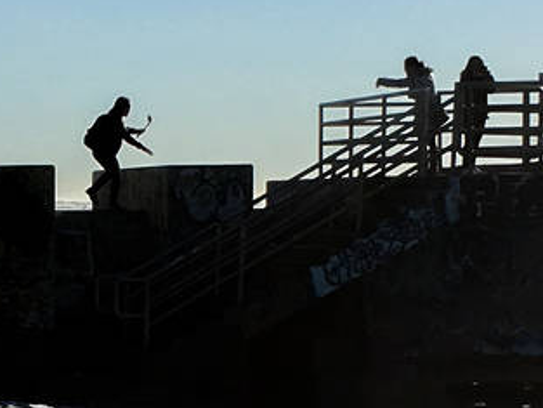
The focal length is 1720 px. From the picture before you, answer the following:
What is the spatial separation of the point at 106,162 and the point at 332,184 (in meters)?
3.55

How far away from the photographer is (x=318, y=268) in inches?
791

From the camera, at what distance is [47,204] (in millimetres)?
22021

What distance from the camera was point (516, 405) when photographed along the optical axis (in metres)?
20.7

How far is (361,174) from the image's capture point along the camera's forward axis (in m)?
20.6

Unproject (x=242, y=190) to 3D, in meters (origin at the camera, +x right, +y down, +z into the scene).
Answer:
(-0.40, -0.19, 23.44)

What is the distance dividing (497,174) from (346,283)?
2.20m

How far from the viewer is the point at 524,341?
66.1 ft

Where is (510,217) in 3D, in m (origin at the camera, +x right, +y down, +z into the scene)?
(2.82, 0.16, 20.16)

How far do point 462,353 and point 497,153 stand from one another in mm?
2459

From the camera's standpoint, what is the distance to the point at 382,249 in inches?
794

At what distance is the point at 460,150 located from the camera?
811 inches

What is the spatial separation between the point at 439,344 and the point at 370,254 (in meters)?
1.35

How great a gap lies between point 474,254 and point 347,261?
59.1 inches

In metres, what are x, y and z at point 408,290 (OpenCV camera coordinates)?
(1.61, 1.02, 20.18)

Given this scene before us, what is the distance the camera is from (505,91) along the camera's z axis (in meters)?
20.5

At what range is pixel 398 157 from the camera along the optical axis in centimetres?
2086
